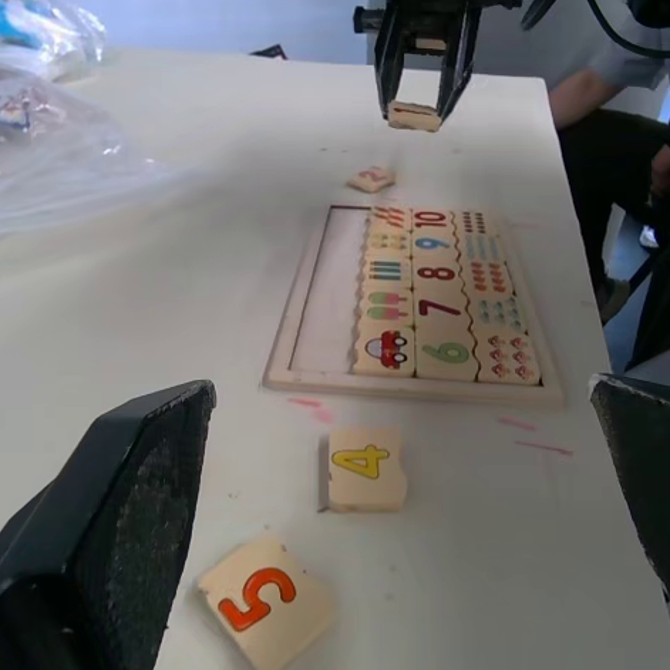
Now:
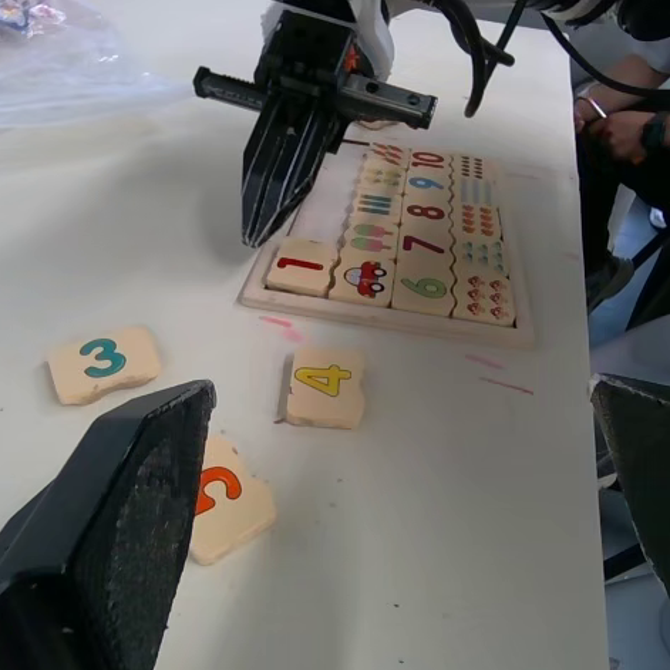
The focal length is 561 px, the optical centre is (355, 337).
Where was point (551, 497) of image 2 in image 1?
[606, 564]
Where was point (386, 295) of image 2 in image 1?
[410, 364]
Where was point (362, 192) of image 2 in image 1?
[370, 259]
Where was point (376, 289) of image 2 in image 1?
[399, 359]
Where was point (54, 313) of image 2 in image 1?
[85, 417]
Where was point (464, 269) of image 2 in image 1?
[482, 329]
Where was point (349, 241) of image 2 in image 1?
[365, 311]
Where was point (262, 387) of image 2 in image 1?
[300, 475]
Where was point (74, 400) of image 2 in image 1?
hidden
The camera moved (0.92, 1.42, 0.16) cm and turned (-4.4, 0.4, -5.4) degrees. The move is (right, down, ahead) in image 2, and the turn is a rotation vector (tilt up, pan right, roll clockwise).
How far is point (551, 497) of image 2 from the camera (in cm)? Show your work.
Same point in image 1: (606, 564)
Lens distortion: small
Without the rotation = (606, 564) rotated by (4.4, -0.4, 5.4) degrees = (574, 536)
Parallax in y = 536 - 497 = 39 px
Pixels from centre = 536 - 337 = 199 px
Depth = (focal length · move down - pixels from centre · move ahead) / parallax = (561 · 1.42 - 199 · 0.16) / 39 = (796.62 - 31.84) / 39 = 764.78 / 39 = 19.6 cm
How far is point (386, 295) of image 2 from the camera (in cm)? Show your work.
Same point in image 1: (410, 364)
Lens distortion: small
Without the rotation = (410, 364) rotated by (4.4, -0.4, 5.4) degrees = (405, 326)
Parallax in y = 326 - 295 = 31 px
Pixels from centre = 326 - 337 = -11 px
Depth = (focal length · move down - pixels from centre · move ahead) / parallax = (561 · 1.42 - (-11) · 0.16) / 31 = (796.62 - (-1.76)) / 31 = 798.38 / 31 = 25.8 cm
